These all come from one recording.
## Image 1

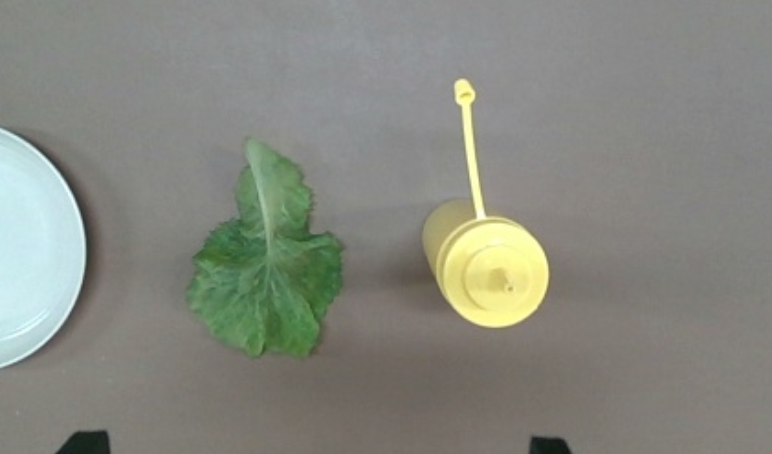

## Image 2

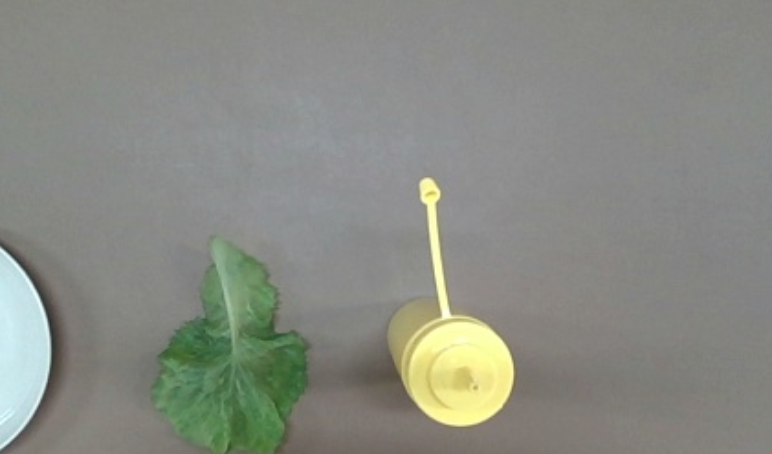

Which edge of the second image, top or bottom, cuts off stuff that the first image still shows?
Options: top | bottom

bottom

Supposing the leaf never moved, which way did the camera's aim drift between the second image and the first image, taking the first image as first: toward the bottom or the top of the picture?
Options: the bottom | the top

the top

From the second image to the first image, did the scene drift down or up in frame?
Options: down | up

up

